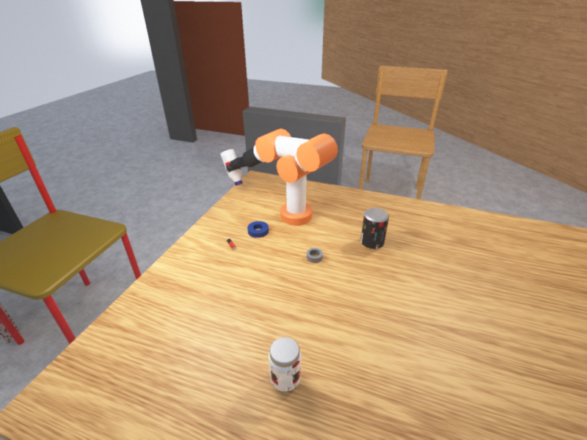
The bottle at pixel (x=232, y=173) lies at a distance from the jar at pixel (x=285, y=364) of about 82.0 centimetres.
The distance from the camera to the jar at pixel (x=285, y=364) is 65.7 centimetres.
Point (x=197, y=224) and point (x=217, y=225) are 7.2 centimetres apart.
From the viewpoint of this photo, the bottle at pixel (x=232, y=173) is 131.1 centimetres away.
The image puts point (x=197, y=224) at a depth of 119.5 centimetres.
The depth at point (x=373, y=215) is 103.9 centimetres.
